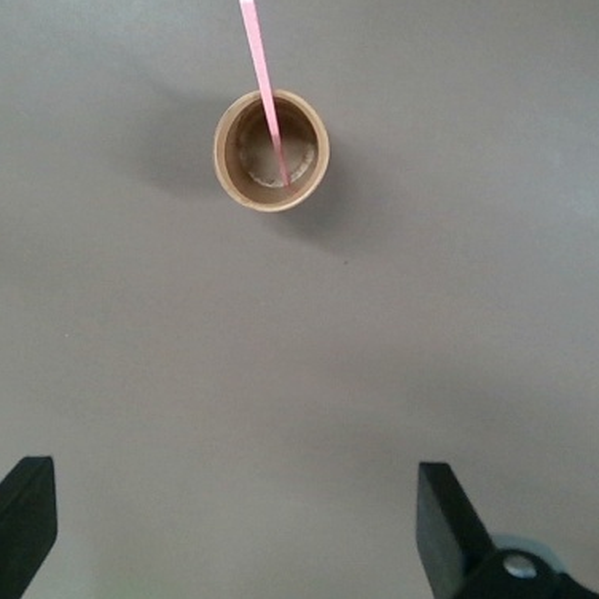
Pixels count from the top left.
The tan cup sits 400 millimeters from the gripper's fingertips.
